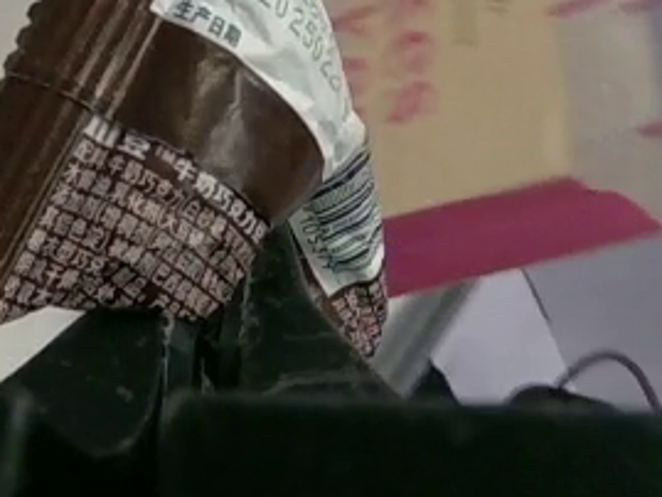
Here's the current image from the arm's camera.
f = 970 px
Query: From the camera, how far is pixel (503, 62) in cm?
Result: Around 37.7 centimeters.
Query: Report the depth value at pixel (92, 15). In cm, please.
Result: Around 9.8 centimeters.
Query: camera to pixel (23, 205) distance pls
In cm, please.
Result: Around 9.6 centimeters.
Query: camera to pixel (660, 13) distance pls
In cm, please.
Result: Around 73.1 centimeters.
Query: From pixel (180, 153), how far is pixel (92, 15) in cm?
Result: Around 1.7 centimeters.
Query: How far into the scene is pixel (239, 168), counting from the camera in cm?
Result: Around 10.6 centimeters.
Query: Compute the norm of the vector from pixel (503, 62) to pixel (180, 357). In cm, please.
Result: Around 30.8 centimeters.
